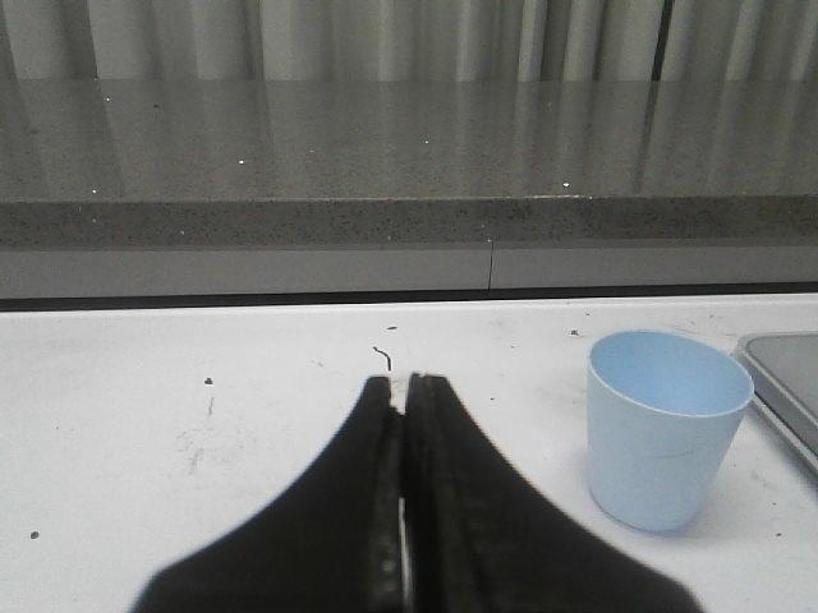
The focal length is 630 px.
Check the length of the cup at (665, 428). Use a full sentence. The maximum extent of the cup at (665, 428) is roughly 4.0 inches.
